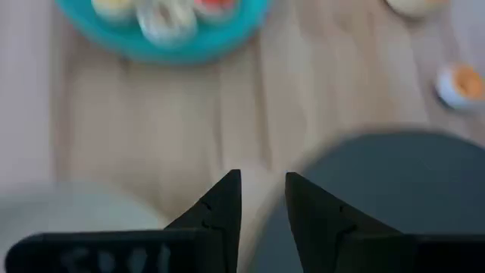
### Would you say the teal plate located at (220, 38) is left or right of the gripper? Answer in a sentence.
Aligning the TCP with the teal plate located at (220, 38) requires a shift to the left.

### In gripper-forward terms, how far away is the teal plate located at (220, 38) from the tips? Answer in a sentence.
Ignoring sideways offset, the teal plate located at (220, 38) is ahead of the fingertips along the gripper's axis by 6.0 inches.

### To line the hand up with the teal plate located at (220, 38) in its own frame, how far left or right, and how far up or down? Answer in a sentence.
It's 1.3 inches to the left and 2.6 inches up in the gripper's frame.

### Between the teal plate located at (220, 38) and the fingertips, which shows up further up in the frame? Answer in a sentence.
The teal plate located at (220, 38) is further up in the frame.

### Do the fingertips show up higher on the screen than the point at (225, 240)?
Yes.

